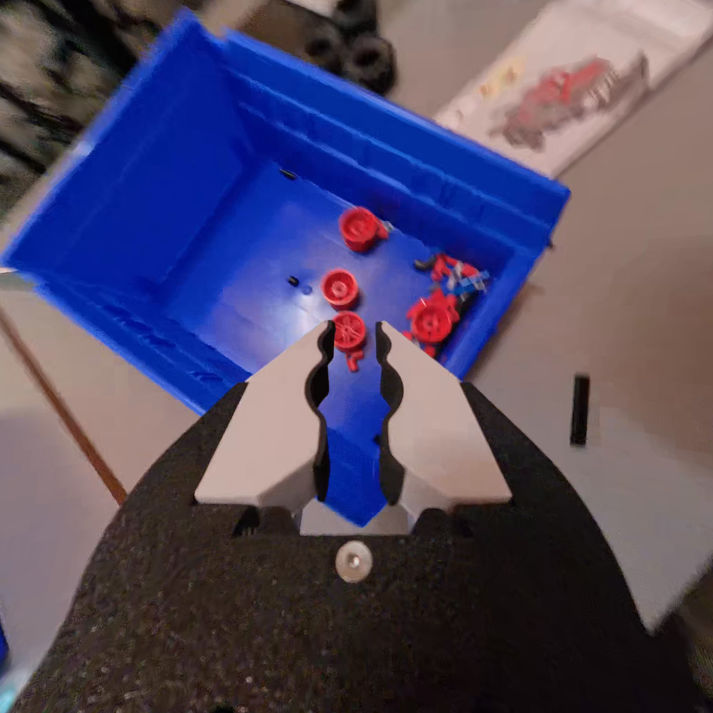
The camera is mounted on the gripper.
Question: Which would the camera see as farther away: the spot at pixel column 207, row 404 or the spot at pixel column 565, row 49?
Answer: spot at pixel column 565, row 49

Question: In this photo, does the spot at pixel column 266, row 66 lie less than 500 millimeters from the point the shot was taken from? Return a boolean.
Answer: True

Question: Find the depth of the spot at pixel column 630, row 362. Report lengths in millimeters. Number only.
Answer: 228

